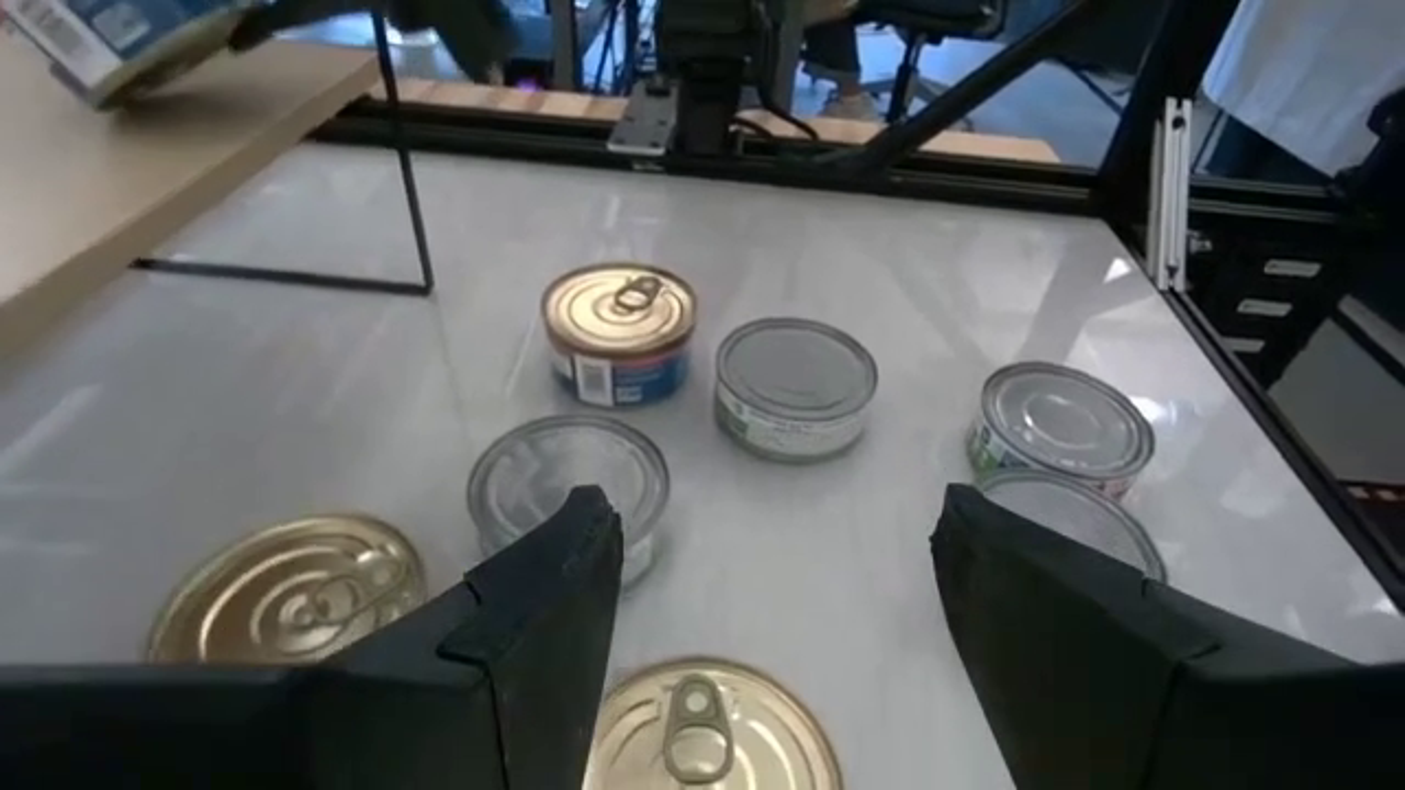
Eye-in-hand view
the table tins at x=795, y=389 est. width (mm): 83
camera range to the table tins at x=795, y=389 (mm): 369
